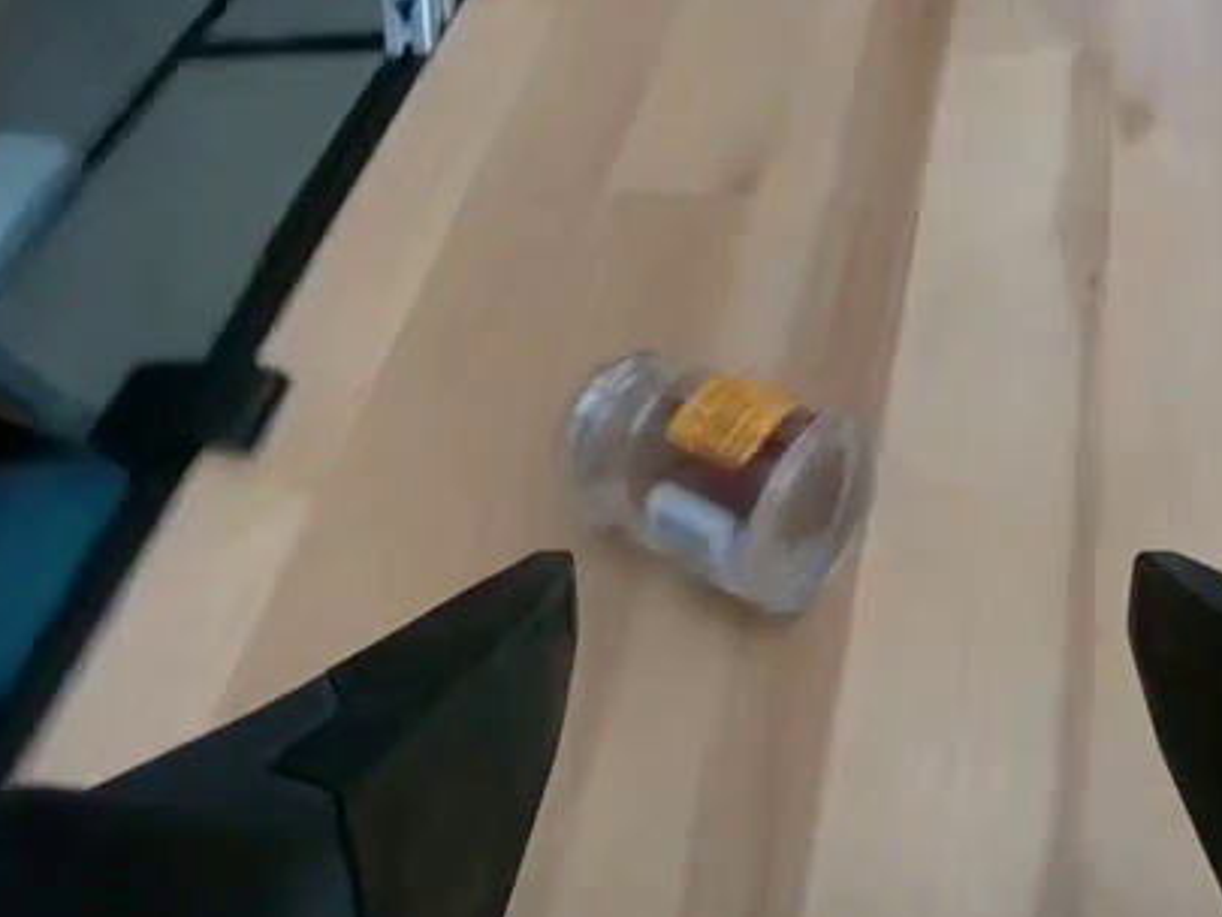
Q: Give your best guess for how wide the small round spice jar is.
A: 1.5 in.
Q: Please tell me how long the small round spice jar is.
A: 2.5 in.
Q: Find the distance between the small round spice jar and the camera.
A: 7.2 in.
